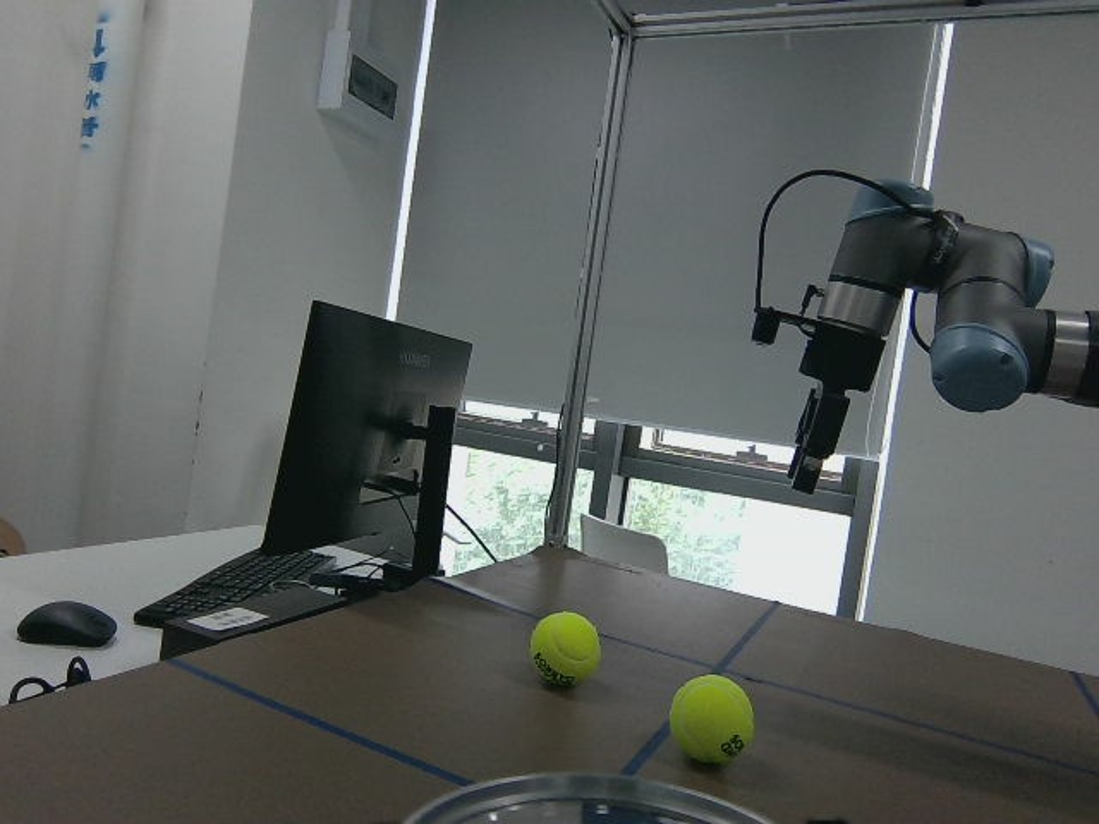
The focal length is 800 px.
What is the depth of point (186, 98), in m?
2.119
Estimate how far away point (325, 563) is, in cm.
138.9
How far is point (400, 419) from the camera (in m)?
1.187
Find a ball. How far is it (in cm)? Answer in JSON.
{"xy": [567, 653], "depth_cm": 75.1}
